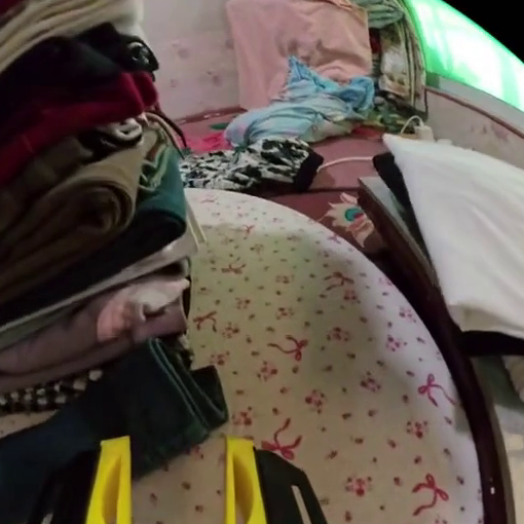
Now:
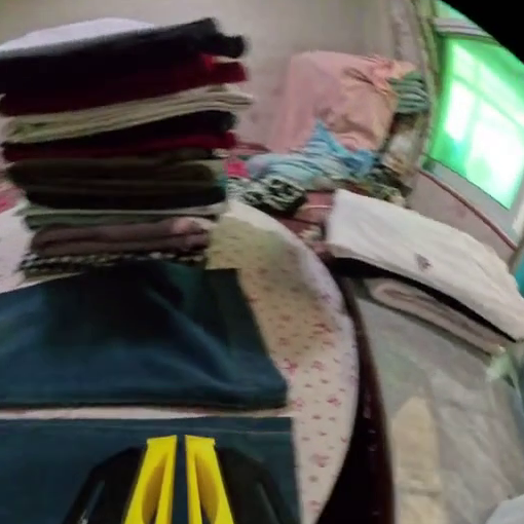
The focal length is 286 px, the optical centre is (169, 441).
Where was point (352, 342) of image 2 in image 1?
[480, 508]
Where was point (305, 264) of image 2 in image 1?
[372, 301]
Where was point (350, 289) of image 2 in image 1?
[477, 376]
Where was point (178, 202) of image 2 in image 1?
[86, 277]
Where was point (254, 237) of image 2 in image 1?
[266, 259]
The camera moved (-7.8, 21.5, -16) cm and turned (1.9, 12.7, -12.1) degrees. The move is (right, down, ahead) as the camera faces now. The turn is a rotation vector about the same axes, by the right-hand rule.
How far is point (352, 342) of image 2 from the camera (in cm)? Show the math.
In image 1: (480, 508)
Lens distortion: too large to triangulate
Depth by eye: about 31.5 cm
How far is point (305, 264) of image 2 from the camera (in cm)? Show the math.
In image 1: (372, 301)
Lens distortion: too large to triangulate
Depth by eye: about 39.3 cm
